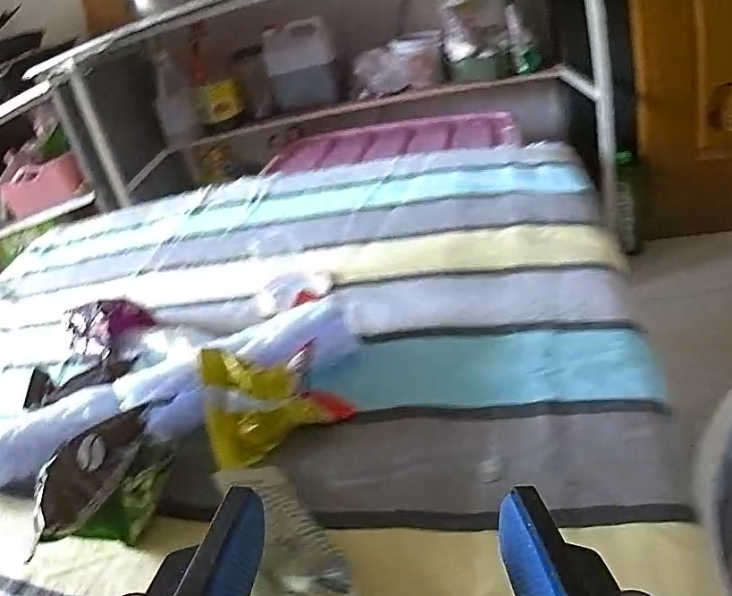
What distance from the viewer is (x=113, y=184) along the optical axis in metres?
1.063

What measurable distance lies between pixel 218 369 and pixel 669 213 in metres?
1.233

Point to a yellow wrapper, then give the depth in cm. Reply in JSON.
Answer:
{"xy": [255, 407], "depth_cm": 21.3}

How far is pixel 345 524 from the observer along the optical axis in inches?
7.17

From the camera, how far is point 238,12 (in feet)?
3.962

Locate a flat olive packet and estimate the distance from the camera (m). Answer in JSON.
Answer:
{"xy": [306, 567], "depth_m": 0.157}

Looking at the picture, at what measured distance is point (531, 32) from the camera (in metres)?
1.158

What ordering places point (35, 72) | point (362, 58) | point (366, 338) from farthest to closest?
1. point (362, 58)
2. point (35, 72)
3. point (366, 338)

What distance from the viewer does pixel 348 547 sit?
6.86 inches

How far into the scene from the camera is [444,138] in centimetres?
107.7

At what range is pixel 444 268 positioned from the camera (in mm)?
308

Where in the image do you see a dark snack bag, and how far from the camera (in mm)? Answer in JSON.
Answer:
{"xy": [95, 468], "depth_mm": 180}

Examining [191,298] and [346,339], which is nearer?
[346,339]

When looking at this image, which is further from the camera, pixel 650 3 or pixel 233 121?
pixel 233 121

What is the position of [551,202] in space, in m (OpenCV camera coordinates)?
(0.123, -0.065, 0.350)

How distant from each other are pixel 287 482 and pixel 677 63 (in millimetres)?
1191

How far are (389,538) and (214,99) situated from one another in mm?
1259

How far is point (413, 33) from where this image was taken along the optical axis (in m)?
1.278

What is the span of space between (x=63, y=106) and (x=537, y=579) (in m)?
1.153

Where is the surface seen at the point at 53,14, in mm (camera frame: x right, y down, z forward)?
(-869, -823, 1219)
